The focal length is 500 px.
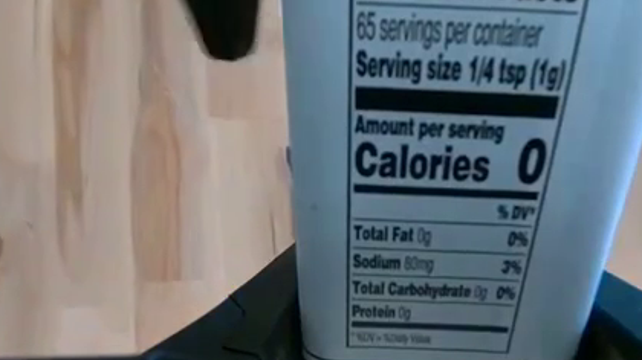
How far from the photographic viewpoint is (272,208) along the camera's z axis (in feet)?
0.90

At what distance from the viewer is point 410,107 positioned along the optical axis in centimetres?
5.4

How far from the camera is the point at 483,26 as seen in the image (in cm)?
4.8

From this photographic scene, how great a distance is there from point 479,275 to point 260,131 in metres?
0.22

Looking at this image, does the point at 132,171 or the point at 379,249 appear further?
the point at 132,171

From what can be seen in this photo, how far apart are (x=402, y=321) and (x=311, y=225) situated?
0.81 inches

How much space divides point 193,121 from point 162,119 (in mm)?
18

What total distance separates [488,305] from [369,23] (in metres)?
0.04

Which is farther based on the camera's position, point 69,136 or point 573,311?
point 69,136

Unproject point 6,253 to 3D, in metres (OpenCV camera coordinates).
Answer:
(-0.175, 0.042, 0.299)

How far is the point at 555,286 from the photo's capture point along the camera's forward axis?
0.06 m

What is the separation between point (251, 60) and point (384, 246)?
231mm

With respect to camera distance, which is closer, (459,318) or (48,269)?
(459,318)

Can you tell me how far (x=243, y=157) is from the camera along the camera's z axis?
277 mm

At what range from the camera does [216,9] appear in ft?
0.22

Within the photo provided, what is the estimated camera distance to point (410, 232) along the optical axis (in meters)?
0.06

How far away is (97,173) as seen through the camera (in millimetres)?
291

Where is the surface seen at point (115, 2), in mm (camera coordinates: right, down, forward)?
(-115, -101, 291)

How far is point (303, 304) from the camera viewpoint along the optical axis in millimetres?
72

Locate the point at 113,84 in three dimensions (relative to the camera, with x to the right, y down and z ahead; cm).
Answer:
(-11.5, -5.4, 29.0)
